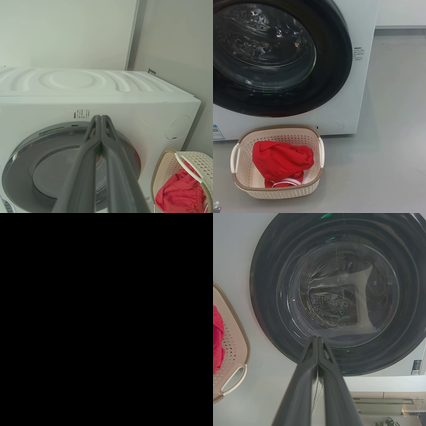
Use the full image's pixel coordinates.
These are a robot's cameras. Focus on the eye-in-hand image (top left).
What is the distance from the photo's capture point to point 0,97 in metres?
0.385

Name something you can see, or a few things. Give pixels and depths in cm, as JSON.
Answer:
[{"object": "machine", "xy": [72, 83], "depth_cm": 56.4}]

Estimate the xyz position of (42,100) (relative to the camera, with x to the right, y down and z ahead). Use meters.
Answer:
(-0.181, -0.017, 0.396)

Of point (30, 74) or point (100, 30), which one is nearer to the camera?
point (30, 74)

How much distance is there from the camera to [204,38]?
588 mm

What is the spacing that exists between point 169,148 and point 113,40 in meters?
0.722

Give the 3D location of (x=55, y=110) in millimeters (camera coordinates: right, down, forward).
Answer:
(-147, 11, 406)

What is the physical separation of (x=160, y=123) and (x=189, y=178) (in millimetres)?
200

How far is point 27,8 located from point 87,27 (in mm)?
335

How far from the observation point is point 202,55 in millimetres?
600

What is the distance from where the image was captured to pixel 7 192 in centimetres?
41.2

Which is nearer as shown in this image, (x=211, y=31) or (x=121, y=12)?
(x=211, y=31)

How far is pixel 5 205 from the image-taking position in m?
0.521

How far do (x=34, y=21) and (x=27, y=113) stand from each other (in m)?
0.676

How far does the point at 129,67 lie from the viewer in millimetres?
1042

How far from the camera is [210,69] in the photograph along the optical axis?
22.17 inches

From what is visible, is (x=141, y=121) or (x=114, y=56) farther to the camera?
(x=114, y=56)

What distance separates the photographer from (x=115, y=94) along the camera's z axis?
1.621ft
